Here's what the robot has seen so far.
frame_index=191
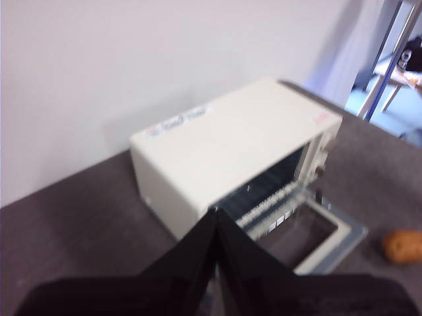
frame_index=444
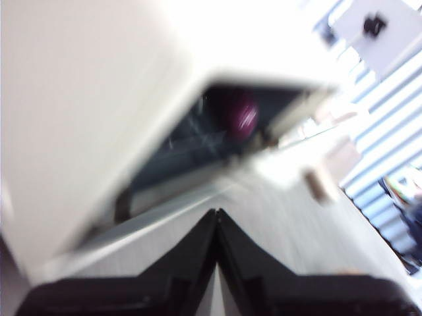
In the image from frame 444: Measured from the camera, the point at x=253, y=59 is thirteen centimetres away.
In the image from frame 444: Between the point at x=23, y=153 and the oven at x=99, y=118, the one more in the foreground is the oven at x=99, y=118.
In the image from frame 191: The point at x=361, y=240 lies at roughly sixty-three centimetres from the camera.
